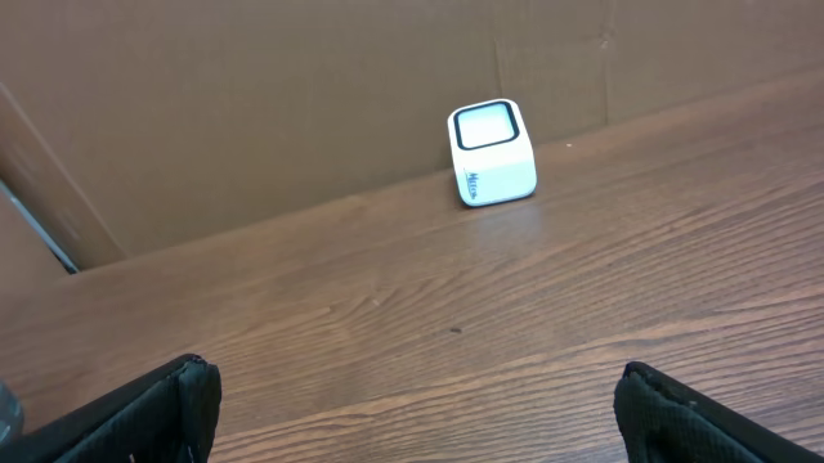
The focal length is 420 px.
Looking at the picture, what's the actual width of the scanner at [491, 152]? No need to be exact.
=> Something like 9 cm.
